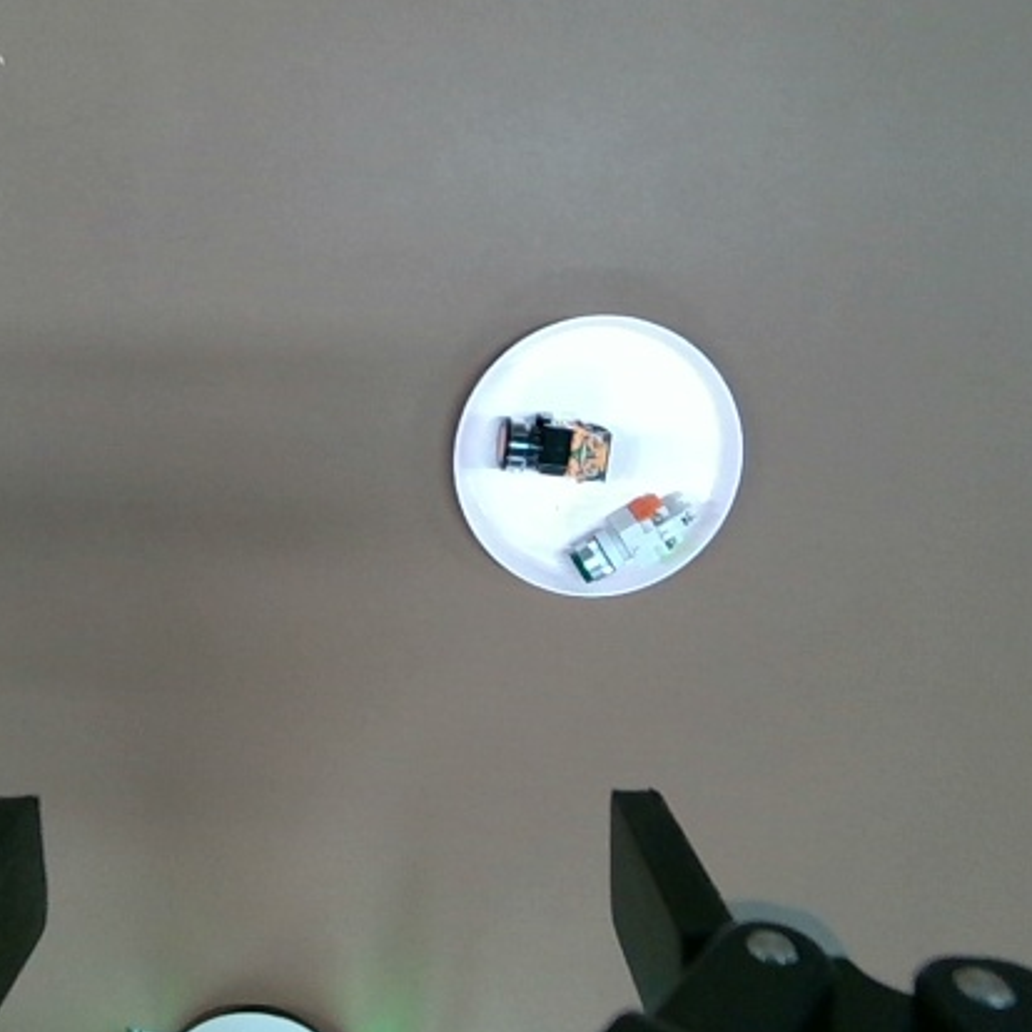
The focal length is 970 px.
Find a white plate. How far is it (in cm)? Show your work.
Location: (624, 375)
Edges: (454, 456), (741, 456)
Span in the image = 741 − 454 = 287 px
Actual span ≈ 18.5 cm
Depth = focal length × actual span ÷ span in the image = 970 × 18.5 ÷ 287 = 62.5 cm
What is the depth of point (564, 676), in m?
0.67
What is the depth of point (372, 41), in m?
0.58
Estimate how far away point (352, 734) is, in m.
0.68
